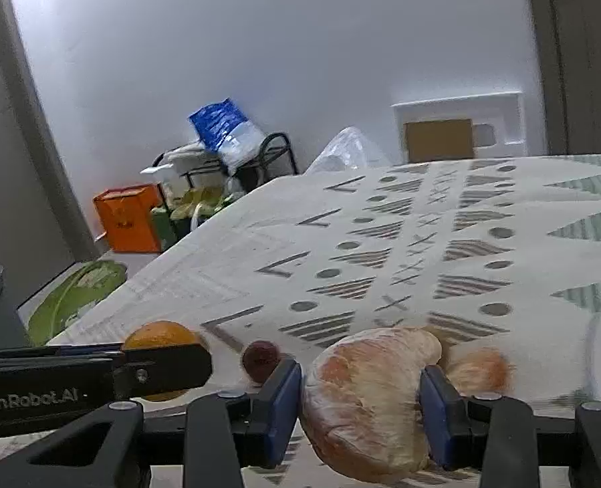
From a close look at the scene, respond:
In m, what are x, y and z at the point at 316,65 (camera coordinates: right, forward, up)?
(0.049, 1.810, 0.677)

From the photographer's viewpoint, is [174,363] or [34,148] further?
[34,148]

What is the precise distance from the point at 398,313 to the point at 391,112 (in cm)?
157.8

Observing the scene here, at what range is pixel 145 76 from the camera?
2204mm

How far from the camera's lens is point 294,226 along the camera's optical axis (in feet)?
1.57

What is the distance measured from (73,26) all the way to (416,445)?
2751 millimetres

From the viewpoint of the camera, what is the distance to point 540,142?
154.5 cm

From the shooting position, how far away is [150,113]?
229.4cm

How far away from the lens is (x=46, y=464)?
0.07m

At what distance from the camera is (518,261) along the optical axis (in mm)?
316

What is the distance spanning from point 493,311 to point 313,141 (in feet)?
5.76

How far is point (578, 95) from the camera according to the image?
140.5cm

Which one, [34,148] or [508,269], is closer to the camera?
[508,269]

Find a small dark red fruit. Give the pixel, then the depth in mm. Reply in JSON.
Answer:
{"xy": [261, 355], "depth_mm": 283}

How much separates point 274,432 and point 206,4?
6.890 feet

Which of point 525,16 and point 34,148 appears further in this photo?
point 34,148

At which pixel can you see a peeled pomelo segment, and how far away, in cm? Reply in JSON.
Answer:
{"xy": [370, 401], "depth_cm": 12.4}

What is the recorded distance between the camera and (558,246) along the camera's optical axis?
315mm

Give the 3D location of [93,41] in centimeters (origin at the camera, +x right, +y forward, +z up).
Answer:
(-108.1, 224.4, 101.9)
